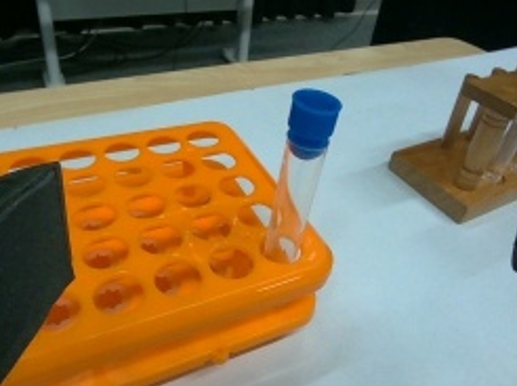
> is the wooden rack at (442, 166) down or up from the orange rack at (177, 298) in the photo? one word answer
up
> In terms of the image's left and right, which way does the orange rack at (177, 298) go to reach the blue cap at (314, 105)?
right
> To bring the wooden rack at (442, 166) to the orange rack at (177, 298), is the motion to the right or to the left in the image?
left
